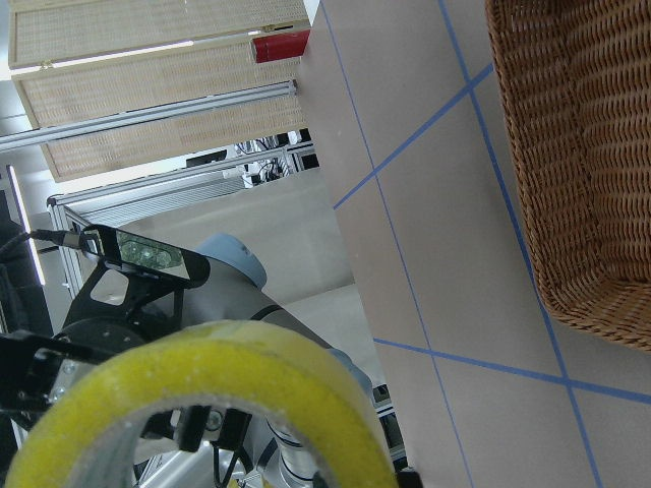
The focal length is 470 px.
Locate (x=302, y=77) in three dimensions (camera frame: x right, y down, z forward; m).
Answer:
(-0.065, -0.461, 1.314)

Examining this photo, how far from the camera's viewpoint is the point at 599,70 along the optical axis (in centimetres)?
41.7

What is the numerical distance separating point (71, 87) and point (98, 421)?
1.78 m

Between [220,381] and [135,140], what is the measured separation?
1.80 meters

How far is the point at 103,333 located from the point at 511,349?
0.58 meters

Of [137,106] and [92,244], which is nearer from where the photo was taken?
[92,244]

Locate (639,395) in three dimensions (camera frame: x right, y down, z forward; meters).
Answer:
(0.326, 0.160, 0.486)

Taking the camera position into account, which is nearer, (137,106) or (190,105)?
(190,105)

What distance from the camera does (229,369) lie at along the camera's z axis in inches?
4.39

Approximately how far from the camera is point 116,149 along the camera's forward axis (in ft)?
5.64

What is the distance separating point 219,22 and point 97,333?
5.567 ft

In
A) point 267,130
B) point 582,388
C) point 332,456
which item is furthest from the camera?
point 267,130

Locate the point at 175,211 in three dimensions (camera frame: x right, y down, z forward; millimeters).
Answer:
(-588, -119, 1836)

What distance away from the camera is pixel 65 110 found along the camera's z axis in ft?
5.26

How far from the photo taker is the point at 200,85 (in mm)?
1720

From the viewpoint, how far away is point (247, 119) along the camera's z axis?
6.005ft

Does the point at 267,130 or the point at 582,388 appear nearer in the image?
the point at 582,388

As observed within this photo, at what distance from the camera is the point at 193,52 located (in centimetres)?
168.0

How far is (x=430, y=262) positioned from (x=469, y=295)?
0.12 m

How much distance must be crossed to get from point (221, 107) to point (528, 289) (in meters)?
1.00

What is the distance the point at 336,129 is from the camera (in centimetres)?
117.5

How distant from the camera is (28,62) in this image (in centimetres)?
155.2

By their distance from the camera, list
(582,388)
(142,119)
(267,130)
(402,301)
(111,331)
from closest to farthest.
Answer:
(111,331)
(582,388)
(402,301)
(142,119)
(267,130)
